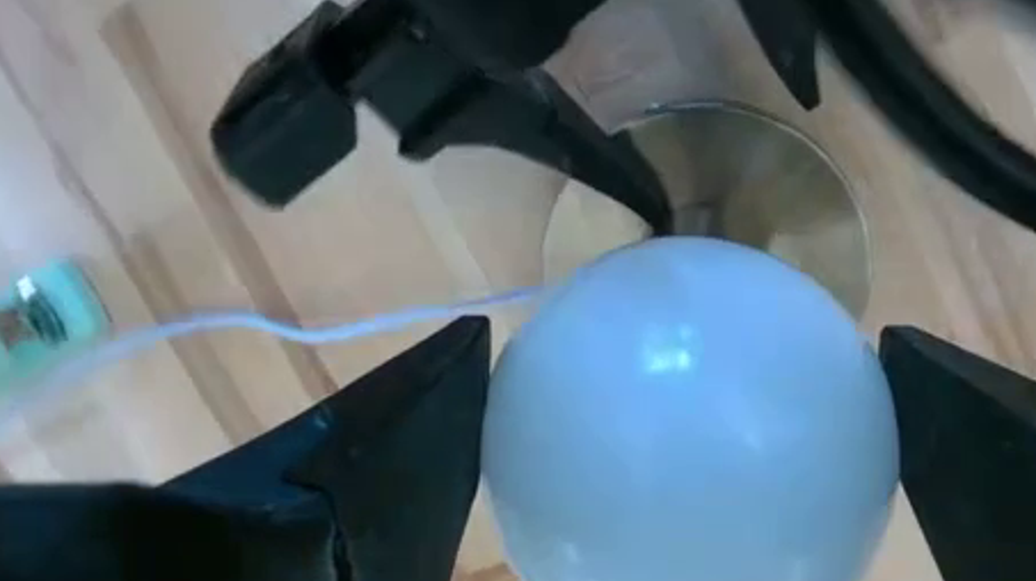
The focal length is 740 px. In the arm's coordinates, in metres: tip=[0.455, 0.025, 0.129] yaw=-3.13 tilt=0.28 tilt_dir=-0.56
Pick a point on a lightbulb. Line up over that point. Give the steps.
Lightbulb: pixel (680, 417)
Spot straight below the gripper: (669, 358)
Error right in the image ≈ 0.004 m
Error up in the image ≈ 0.001 m
Image right, in the arm's axes = (cos(yaw), sin(yaw)) = (cos(-3.13), sin(-3.13)) = (-1.000, -0.012)
Image up, in the arm's axes = (-sin(yaw), cos(yaw)) = (0.012, -1.000)
Move = error right · image right + error up · image up = 0.004 · (-1.000, -0.012) + 0.001 · (0.012, -1.000) = (-0.004, -0.001) m
Target = tip + move = (0.455, 0.025) + (-0.004, -0.001) = (0.451, 0.024) m
Length of the move = √((-0.004)² + (-0.001)²) = 0.004 m
Already lined up (within 0.02 m)? 0.004 < 0.02, so yes
